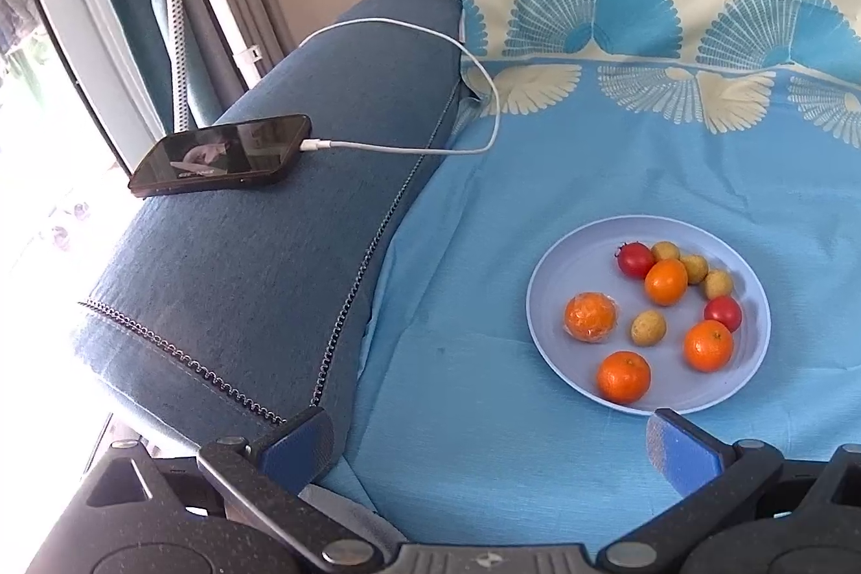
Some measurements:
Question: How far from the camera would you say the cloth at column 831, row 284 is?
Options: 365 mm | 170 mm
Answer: 365 mm

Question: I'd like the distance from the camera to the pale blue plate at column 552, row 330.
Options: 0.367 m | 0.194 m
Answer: 0.367 m

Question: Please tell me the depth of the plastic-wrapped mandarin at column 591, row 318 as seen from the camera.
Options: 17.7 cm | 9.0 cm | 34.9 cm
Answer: 34.9 cm

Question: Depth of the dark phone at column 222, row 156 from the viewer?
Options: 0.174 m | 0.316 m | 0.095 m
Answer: 0.316 m

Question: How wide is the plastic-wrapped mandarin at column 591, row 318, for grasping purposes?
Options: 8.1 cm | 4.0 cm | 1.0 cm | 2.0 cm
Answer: 4.0 cm

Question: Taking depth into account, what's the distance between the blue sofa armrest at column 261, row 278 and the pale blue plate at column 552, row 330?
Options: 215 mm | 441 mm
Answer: 215 mm

